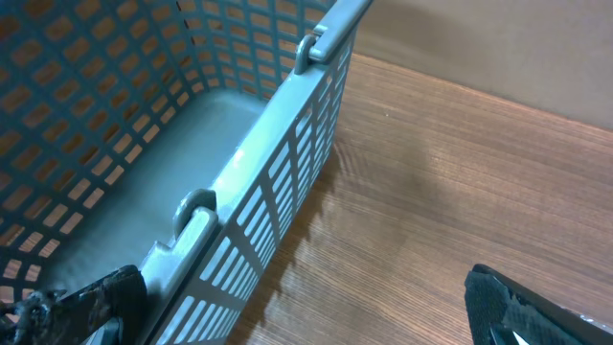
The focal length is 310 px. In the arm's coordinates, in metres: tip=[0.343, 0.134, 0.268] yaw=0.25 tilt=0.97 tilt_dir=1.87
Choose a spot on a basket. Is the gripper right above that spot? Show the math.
Basket: at (170, 99)
Spot straight below the gripper: (321, 329)
Offset right in the picture ≈ -0.210 m
Offset up in the picture ≈ 0.289 m
Picture right, in the arm's axes = (cos(yaw), sin(yaw)) = (cos(0.25), sin(0.25)) = (0.969, 0.247)
Picture up, in the arm's axes = (-sin(yaw), cos(yaw)) = (-0.247, 0.969)
Move = offset right × picture right + offset up × picture up = -0.210 × (0.969, 0.247) + 0.289 × (-0.247, 0.969) = (-0.275, 0.228) m
New position = tip + move = (0.343, 0.134) + (-0.275, 0.228) = (0.068, 0.362) m
Distance to move = √((-0.275)² + 0.228²) = 0.357 m
Lined up (within 0.02 m)? 0.357 ≥ 0.02, so no
